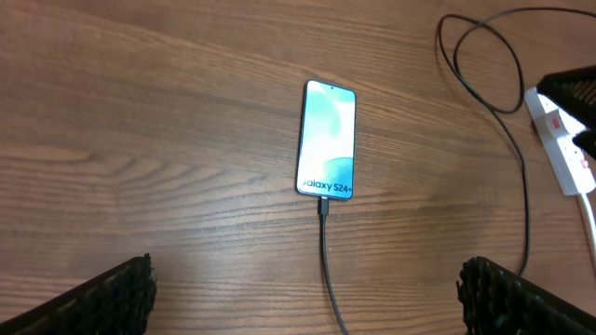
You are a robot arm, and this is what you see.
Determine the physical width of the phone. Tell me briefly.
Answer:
Approximately 7.3 cm.
